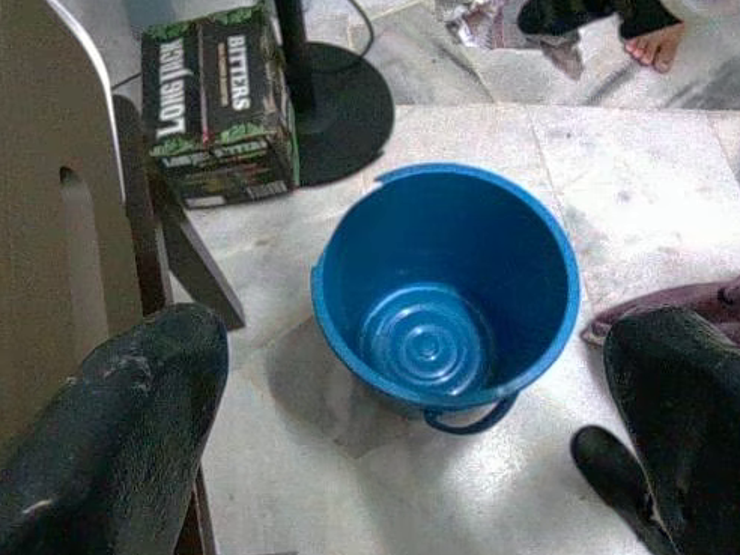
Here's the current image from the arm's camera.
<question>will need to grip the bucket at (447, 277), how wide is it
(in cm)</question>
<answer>26.3 centimeters</answer>
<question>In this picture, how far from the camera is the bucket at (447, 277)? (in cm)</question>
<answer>82.6 centimeters</answer>
